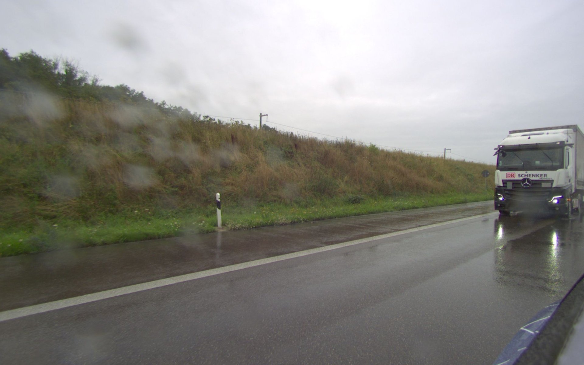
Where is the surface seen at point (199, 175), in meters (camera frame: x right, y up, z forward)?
(-3.83, 0.16, 13.07)

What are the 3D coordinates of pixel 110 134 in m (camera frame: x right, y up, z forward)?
(-8.18, 1.96, 13.89)

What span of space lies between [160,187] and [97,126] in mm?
5039

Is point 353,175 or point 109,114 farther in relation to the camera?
point 353,175

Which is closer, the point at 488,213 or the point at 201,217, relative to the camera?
the point at 201,217

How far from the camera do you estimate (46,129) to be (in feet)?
41.0

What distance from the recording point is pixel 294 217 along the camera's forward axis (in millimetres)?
11045

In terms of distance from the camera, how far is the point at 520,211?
12.8 metres

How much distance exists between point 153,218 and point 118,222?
1.00 meters

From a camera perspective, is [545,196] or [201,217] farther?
[545,196]

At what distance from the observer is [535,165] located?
12666 mm

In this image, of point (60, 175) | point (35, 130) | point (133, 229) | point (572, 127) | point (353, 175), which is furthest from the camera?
point (353, 175)

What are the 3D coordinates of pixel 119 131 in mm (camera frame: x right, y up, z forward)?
(-7879, 2158, 14155)

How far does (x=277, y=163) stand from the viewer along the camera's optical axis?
17650mm

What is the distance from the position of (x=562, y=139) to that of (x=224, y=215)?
13.8 meters

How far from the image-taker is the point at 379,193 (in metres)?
20.8

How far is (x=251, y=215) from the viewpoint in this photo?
1091 centimetres

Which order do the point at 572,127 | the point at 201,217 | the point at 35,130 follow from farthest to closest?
the point at 572,127
the point at 35,130
the point at 201,217

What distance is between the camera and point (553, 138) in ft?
40.8

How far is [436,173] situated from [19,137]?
32020 millimetres

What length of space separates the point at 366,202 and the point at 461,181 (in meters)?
19.3

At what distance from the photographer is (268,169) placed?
15427 mm

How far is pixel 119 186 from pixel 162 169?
2.23 m
